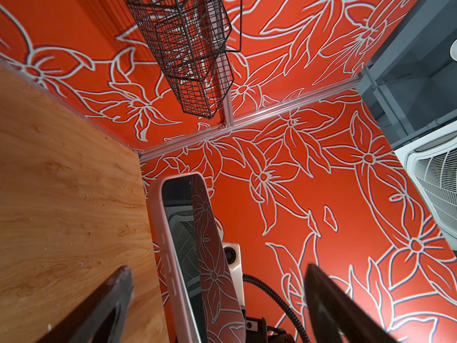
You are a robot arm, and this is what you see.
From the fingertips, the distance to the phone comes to seven centimetres.
